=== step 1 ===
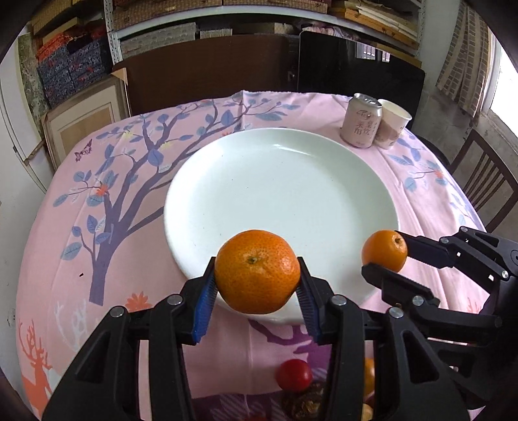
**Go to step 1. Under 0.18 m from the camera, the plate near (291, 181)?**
Nope

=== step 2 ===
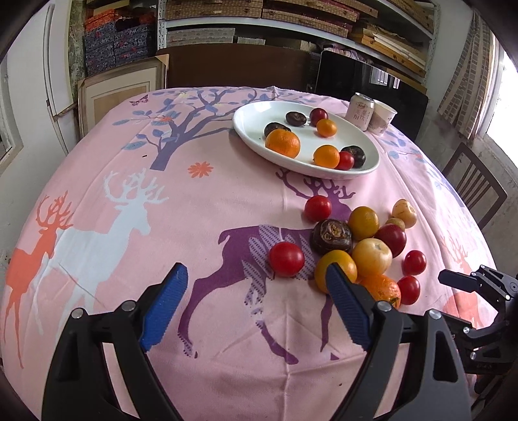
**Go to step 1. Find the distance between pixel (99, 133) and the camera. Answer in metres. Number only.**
0.347

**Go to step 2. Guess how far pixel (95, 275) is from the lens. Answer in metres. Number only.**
0.134

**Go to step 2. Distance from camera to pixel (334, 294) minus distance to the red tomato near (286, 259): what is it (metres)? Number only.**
-0.057

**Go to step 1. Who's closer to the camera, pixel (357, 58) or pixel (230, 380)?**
pixel (230, 380)

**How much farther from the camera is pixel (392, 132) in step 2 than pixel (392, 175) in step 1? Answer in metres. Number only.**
0.175

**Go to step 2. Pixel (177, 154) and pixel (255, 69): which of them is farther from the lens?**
pixel (255, 69)

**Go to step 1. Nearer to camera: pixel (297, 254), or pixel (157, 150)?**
pixel (297, 254)

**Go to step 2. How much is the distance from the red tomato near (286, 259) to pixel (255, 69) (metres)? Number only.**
1.128

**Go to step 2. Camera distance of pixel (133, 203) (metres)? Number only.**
0.196

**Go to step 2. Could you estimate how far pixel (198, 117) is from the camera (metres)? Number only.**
0.348

